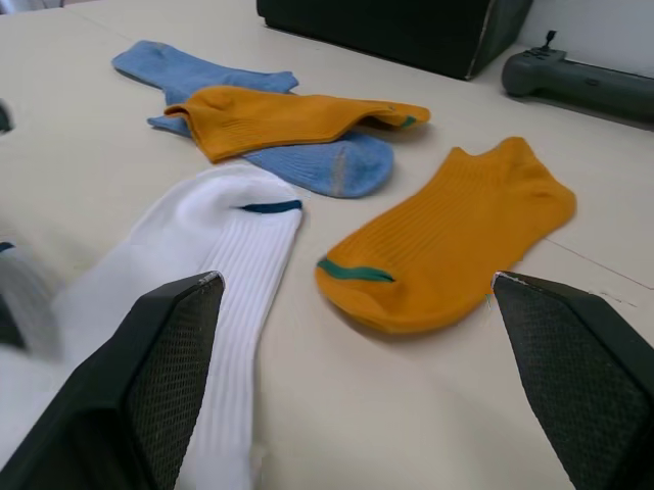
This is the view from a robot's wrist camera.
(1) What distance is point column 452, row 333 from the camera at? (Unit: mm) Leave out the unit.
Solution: 187
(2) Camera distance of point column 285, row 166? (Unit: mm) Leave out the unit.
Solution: 282
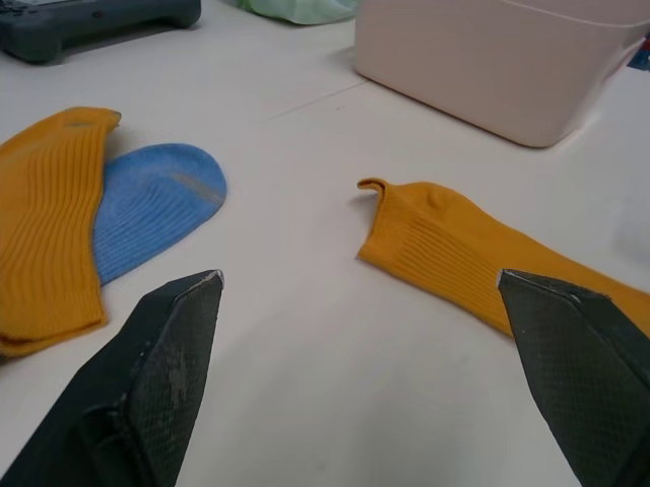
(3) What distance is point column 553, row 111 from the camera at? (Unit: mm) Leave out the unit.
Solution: 307
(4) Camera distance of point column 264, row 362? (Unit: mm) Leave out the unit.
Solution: 167
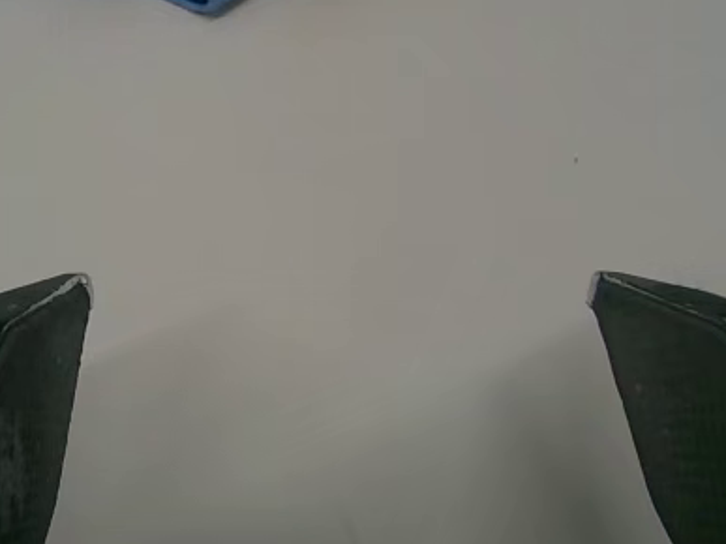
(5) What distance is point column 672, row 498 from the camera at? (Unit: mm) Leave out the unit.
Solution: 88
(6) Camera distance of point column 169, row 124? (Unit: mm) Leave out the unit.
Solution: 165
